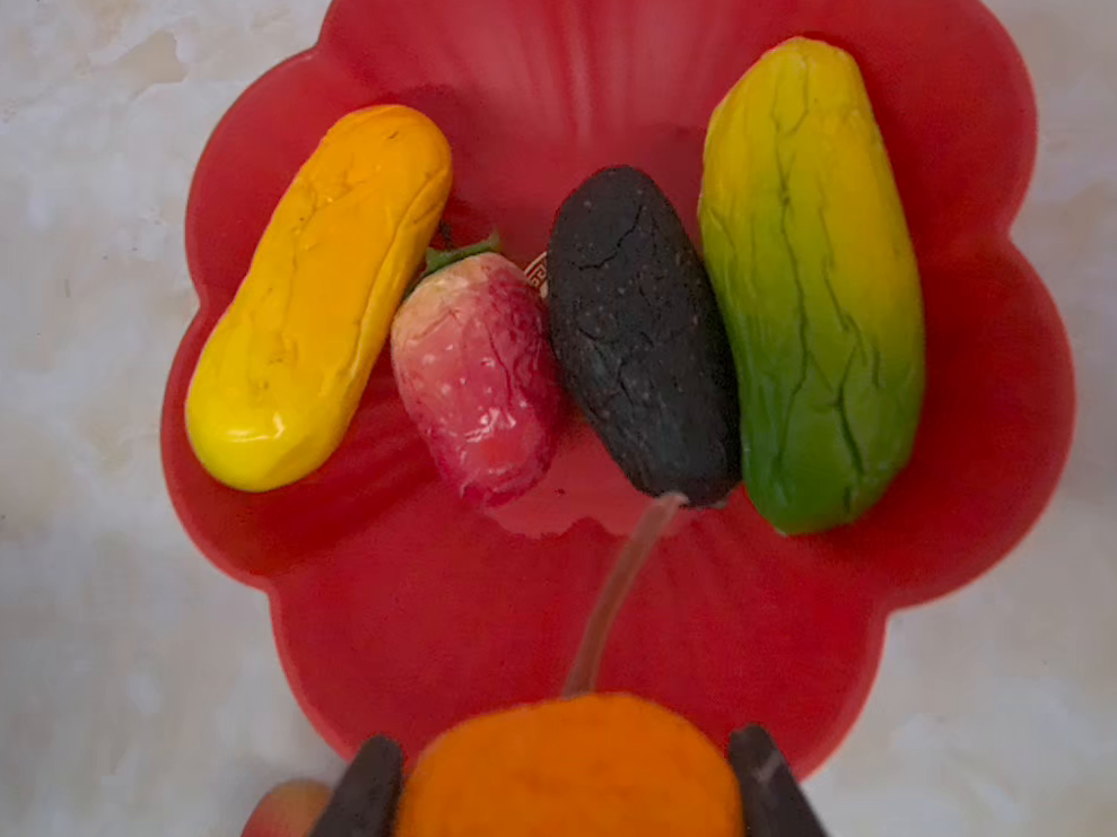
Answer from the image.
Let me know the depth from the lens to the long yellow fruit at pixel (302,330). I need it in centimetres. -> It's about 21.5 centimetres away.
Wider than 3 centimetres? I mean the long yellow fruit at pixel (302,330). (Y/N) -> Y.
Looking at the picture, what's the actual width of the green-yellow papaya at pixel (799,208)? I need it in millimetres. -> roughly 49 millimetres
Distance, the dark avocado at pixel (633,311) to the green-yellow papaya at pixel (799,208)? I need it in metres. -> Straight line: 0.048 metres.
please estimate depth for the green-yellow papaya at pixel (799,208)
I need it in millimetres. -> It's 189 millimetres away.
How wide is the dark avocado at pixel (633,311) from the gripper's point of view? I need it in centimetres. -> Approximately 4.5 centimetres.
